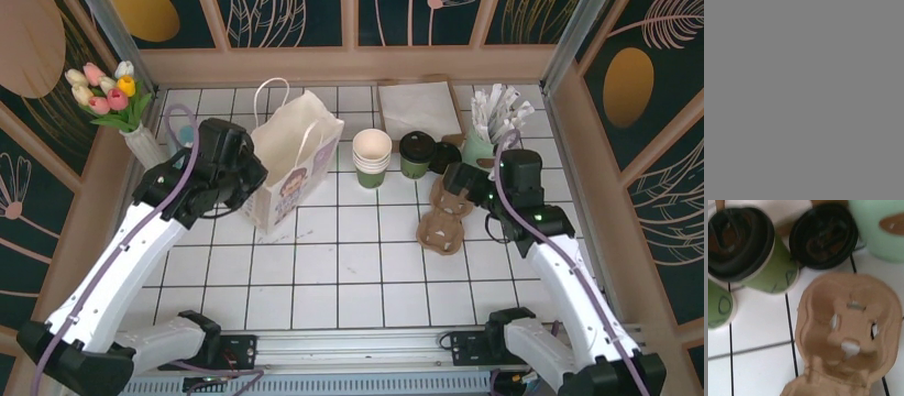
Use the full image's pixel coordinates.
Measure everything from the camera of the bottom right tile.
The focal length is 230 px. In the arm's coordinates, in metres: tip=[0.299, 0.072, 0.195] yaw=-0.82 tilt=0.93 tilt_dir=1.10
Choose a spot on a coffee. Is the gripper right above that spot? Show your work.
Coffee: pixel (742, 249)
Spot straight below the gripper: (860, 374)
Gap right in the image ≈ -0.084 m
Gap up in the image ≈ 0.114 m
Image right, in the arm's axes = (cos(yaw), sin(yaw)) = (cos(-0.82), sin(-0.82)) = (0.682, -0.731)
Image up, in the arm's axes = (-sin(yaw), cos(yaw)) = (0.731, 0.682)
Move = gap right · image right + gap up · image up = -0.084 · (0.682, -0.731) + 0.114 · (0.731, 0.682) = (0.026, 0.139) m
Target = tip + move = (0.299, 0.072) + (0.026, 0.139) = (0.325, 0.211) m
Distance to move = √(0.026² + 0.139²) = 0.141 m
Lined up (within 0.02 m)? 0.141 ≥ 0.02, so no
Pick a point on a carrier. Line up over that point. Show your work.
Carrier: pixel (847, 330)
Spot straight below the gripper: (860, 374)
Gap right in the image ≈ -0.014 m
Gap up in the image ≈ 0.048 m
Image right, in the arm's axes = (cos(yaw), sin(yaw)) = (cos(-0.82), sin(-0.82)) = (0.682, -0.731)
Image up, in the arm's axes = (-sin(yaw), cos(yaw)) = (0.731, 0.682)
Move = gap right · image right + gap up · image up = -0.014 · (0.682, -0.731) + 0.048 · (0.731, 0.682) = (0.026, 0.043) m
Target = tip + move = (0.299, 0.072) + (0.026, 0.043) = (0.325, 0.115) m
Distance to move = √(0.026² + 0.043²) = 0.050 m
Lined up already (within 0.02 m)? 0.050 ≥ 0.02, so no
